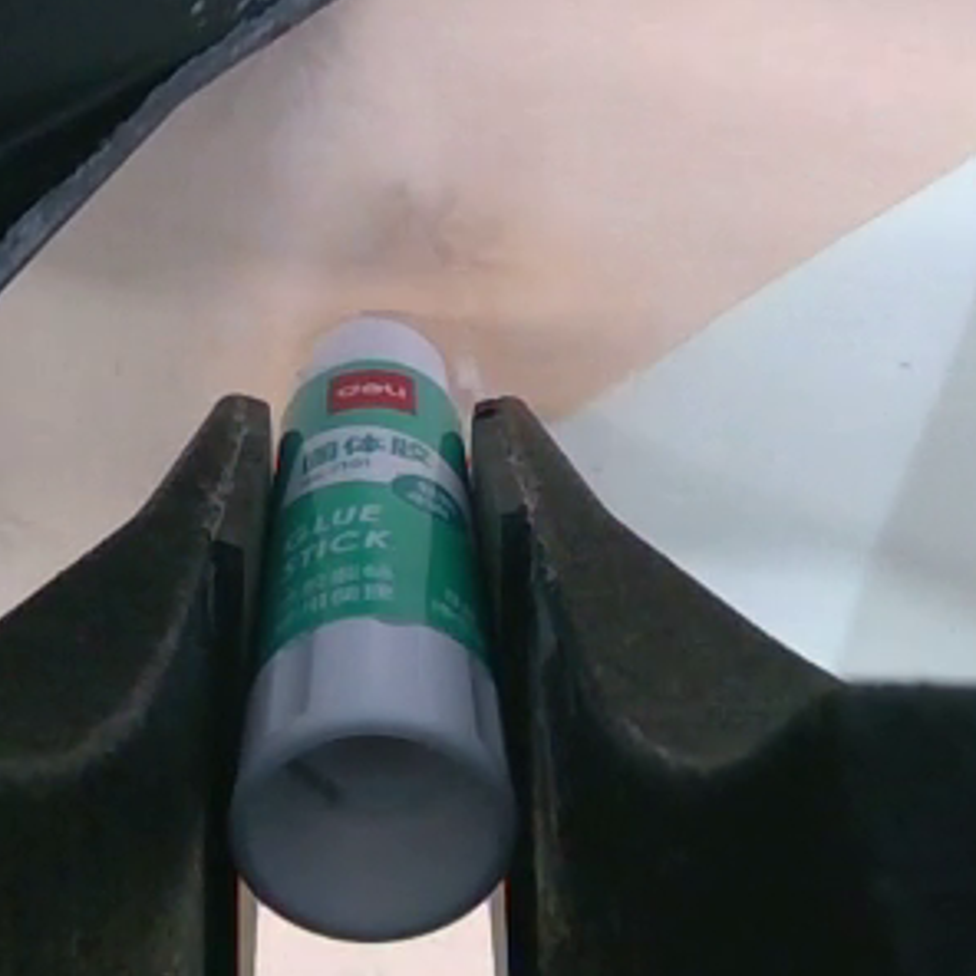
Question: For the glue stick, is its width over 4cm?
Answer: No.

